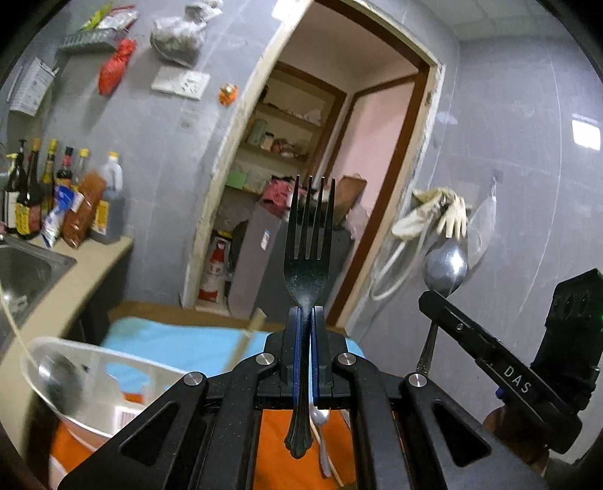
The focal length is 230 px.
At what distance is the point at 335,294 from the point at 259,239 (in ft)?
1.854

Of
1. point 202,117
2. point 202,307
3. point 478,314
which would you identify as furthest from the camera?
point 202,307

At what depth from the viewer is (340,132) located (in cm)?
180.6

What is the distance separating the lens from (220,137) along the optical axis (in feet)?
1.948

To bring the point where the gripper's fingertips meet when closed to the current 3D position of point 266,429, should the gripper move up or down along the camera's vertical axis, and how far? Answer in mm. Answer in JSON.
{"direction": "down", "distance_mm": 198}

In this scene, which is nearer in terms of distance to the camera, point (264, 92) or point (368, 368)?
point (368, 368)

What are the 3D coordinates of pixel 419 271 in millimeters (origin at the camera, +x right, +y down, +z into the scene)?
(494, 71, 892)

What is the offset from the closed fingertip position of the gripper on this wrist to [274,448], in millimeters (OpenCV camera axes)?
(-35, 210, 83)

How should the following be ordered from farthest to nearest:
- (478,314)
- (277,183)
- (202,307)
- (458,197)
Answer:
(277,183) → (202,307) → (458,197) → (478,314)

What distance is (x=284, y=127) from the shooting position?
1874 mm

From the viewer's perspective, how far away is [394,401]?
64 mm

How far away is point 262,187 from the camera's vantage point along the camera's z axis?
1.915m

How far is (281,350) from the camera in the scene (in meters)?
0.088

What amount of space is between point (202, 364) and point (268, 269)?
91.7 cm

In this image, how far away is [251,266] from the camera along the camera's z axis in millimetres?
1364

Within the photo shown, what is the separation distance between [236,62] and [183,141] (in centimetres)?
30.0

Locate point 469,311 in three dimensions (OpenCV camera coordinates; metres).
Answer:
(0.593, 0.202, 0.649)

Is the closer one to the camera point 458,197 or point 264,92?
point 458,197

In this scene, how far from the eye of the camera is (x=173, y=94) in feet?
1.563

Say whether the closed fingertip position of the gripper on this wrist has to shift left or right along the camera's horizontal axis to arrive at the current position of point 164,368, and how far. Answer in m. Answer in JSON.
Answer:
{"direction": "left", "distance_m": 0.117}

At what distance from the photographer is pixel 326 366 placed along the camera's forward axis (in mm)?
78

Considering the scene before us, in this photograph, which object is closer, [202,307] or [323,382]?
[323,382]

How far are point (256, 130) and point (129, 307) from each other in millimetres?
1831

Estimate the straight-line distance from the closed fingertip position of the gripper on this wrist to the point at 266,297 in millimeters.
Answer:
1175

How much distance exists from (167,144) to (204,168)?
142mm

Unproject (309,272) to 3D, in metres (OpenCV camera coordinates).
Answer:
(0.004, 0.010, 0.133)

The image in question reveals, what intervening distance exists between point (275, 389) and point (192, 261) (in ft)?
2.391
